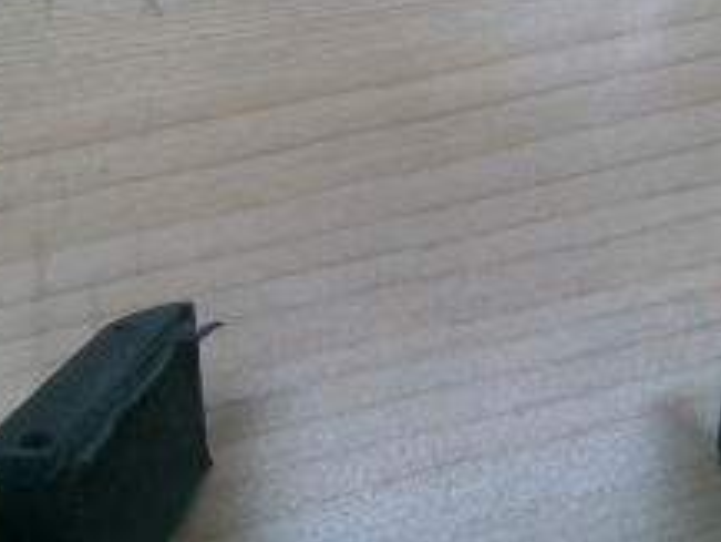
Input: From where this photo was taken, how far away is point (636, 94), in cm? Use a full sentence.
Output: Point (636, 94) sits 14.0 centimeters from the camera.
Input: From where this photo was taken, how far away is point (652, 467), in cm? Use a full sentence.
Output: Point (652, 467) sits 10.7 centimeters from the camera.
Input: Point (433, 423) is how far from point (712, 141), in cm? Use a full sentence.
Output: Measured in 3D, the distance from point (712, 141) to point (433, 423) is 7.6 centimeters.
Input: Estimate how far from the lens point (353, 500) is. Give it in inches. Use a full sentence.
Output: From the viewpoint of this photo, point (353, 500) is 4.2 inches away.
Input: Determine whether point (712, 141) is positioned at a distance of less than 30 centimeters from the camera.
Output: yes
